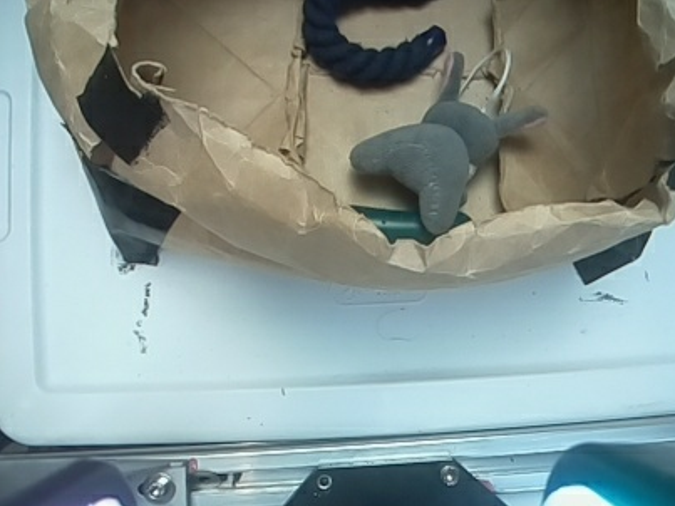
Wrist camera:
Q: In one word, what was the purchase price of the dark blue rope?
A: Unknown
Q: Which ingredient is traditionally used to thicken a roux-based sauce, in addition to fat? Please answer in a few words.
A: Wheat flour
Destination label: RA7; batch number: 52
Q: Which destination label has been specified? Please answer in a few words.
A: RA7
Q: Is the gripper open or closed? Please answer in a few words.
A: It appears to be open.
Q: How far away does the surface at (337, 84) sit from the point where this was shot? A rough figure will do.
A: approx. 30 centimeters
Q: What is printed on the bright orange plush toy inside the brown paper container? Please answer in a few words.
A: The plush toy is grey, not orange.
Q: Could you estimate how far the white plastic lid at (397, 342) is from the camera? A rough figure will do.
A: approx. 28 centimeters
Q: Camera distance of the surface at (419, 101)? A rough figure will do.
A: approx. 30 centimeters
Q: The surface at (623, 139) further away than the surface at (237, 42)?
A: no
